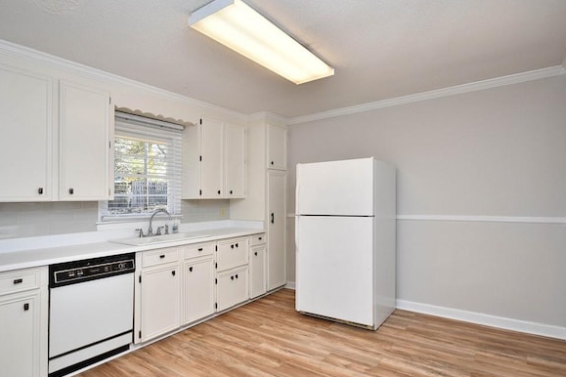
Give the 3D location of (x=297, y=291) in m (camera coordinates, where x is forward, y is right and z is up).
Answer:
(3.48, 0.17, -1.18)

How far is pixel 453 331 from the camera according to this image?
2950 mm

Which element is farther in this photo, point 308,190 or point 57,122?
point 308,190

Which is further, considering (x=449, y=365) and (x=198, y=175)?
(x=198, y=175)

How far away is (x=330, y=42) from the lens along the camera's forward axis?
235 cm

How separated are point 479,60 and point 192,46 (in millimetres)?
2425

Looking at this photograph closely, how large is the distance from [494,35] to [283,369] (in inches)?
118

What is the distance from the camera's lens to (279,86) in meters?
3.26

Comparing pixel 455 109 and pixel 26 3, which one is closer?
pixel 26 3

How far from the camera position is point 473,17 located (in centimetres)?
200

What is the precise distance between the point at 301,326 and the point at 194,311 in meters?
1.13

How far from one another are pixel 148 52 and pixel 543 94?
3593mm

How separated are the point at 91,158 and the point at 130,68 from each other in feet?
2.86

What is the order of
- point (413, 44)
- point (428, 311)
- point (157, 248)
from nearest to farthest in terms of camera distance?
point (413, 44), point (157, 248), point (428, 311)

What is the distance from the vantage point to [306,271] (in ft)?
11.2

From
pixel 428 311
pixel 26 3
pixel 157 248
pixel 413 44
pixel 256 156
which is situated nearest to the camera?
pixel 26 3

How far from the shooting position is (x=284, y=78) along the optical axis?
300 cm

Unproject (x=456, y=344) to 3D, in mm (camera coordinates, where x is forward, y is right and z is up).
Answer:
(2699, 1562, -1405)

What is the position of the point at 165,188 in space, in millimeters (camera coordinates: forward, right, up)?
(3707, -1402, -7)

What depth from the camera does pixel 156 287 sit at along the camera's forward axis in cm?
286

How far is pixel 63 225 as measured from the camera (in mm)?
2771

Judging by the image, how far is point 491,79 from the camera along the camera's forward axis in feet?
10.0

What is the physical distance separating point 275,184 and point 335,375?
2582 mm
